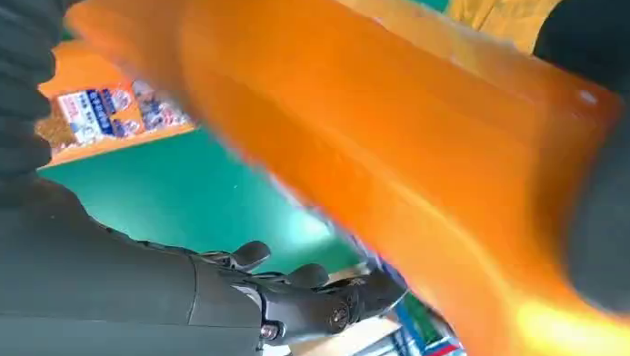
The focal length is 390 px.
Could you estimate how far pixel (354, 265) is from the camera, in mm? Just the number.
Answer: 943
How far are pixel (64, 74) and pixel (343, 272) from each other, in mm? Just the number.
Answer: 786
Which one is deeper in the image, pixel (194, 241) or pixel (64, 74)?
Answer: pixel (194, 241)
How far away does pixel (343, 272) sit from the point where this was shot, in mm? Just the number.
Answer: 950
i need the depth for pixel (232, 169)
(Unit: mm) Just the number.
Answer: 496
